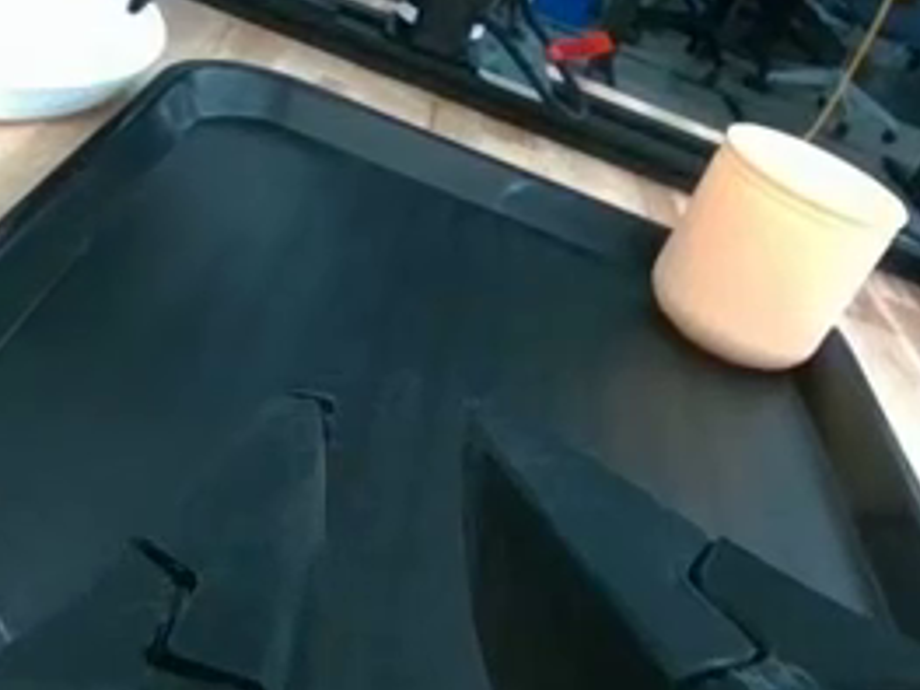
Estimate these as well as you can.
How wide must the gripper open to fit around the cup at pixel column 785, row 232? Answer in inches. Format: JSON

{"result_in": 3.2}

